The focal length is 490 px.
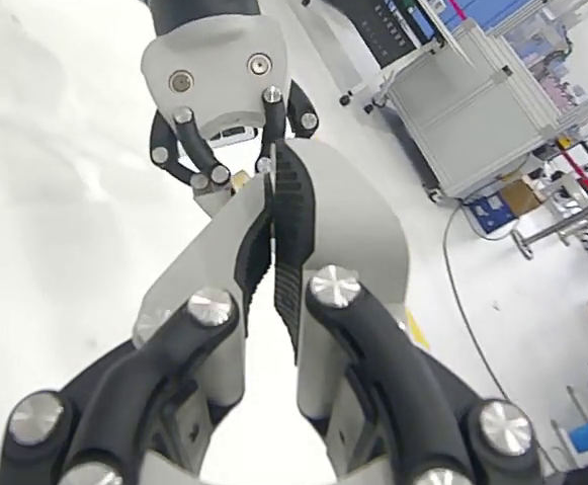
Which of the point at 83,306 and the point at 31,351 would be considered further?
the point at 83,306

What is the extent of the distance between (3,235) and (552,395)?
3219mm

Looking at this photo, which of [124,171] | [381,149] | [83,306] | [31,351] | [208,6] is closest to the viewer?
[208,6]

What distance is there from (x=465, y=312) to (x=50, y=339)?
2.572m

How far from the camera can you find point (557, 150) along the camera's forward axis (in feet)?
10.069

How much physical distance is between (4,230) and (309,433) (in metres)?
0.261

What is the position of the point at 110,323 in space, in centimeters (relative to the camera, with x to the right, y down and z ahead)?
(-11.6, 5.2, 30.0)

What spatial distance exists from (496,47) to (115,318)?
322.1 cm

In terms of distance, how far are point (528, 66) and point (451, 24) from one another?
59.6cm

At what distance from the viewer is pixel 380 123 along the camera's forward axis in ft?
10.555

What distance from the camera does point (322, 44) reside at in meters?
3.250

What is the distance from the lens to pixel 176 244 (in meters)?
0.371

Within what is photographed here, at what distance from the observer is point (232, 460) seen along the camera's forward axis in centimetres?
32.1

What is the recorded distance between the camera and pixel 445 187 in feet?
10.483

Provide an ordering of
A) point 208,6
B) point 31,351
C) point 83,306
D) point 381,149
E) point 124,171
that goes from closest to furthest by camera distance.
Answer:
point 208,6
point 31,351
point 83,306
point 124,171
point 381,149

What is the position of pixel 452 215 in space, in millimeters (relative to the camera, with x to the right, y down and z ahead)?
(1021, -174, 3283)

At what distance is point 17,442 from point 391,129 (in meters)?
3.395

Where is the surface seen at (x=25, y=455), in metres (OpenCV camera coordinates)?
(-0.038, 0.030, 0.067)

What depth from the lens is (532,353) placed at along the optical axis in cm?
303.5

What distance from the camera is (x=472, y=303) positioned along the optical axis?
9.032 feet

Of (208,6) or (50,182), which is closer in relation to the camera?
(208,6)

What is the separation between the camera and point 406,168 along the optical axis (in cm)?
312.2

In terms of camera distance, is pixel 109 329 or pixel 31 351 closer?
pixel 31 351
